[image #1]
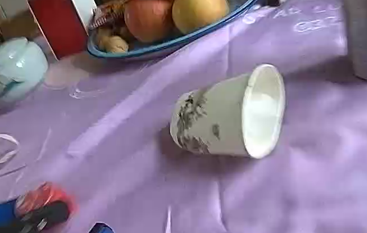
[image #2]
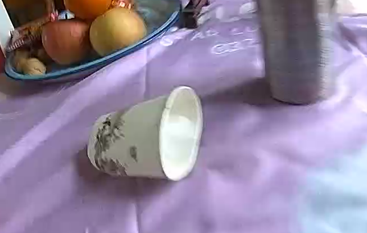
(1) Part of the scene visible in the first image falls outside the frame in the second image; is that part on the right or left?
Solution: left
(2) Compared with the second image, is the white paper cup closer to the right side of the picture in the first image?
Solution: yes
